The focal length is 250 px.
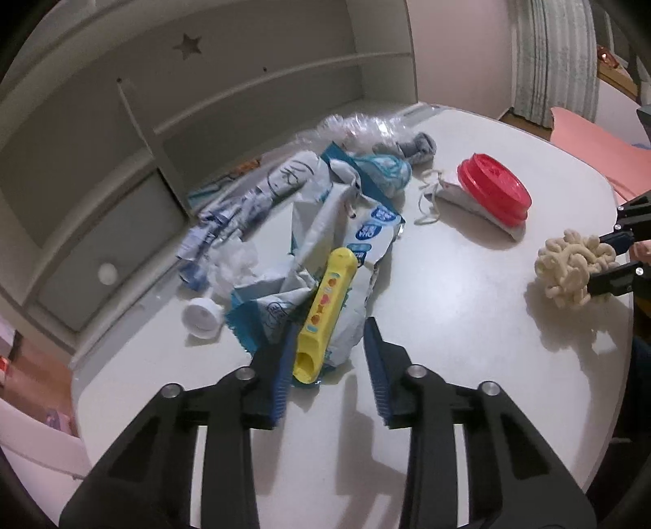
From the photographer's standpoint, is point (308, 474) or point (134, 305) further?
point (134, 305)

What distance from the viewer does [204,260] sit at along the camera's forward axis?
19.7cm

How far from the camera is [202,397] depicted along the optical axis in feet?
0.22

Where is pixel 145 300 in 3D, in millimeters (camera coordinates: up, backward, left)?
(-39, -212, 192)

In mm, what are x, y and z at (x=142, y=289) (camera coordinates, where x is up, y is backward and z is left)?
(-28, -222, 206)

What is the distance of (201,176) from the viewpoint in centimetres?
36.4

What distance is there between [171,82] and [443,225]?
411 millimetres

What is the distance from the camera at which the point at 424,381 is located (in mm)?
70

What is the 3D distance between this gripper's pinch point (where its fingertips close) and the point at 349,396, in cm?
4.6

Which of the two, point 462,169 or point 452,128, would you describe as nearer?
point 462,169

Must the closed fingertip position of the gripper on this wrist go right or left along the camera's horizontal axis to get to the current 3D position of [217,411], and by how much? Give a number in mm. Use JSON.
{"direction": "left", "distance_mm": 31}

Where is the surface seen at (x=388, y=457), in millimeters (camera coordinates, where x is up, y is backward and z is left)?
(-107, -105, -34)

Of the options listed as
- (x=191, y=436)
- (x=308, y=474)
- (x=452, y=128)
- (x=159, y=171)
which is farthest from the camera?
(x=452, y=128)

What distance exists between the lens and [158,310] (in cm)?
20.1

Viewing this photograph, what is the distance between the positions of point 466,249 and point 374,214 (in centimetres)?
8.7

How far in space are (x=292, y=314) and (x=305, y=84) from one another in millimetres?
475

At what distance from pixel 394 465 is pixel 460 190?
0.21 metres

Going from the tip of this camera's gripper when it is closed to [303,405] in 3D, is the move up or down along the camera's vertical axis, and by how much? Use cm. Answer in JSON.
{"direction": "down", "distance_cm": 5.1}

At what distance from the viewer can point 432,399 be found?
61mm

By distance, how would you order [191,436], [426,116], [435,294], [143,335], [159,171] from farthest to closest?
[426,116] > [159,171] > [143,335] > [435,294] > [191,436]

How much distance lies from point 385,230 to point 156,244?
256 mm

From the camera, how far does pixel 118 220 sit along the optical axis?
195 millimetres

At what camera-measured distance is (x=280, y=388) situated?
0.251ft

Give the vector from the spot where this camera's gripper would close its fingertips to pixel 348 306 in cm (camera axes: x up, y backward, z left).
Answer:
(1.1, -0.6, -1.2)

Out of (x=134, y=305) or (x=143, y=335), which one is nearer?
(x=143, y=335)

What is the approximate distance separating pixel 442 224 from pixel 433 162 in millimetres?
116

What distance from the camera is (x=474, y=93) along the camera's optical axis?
1059 mm
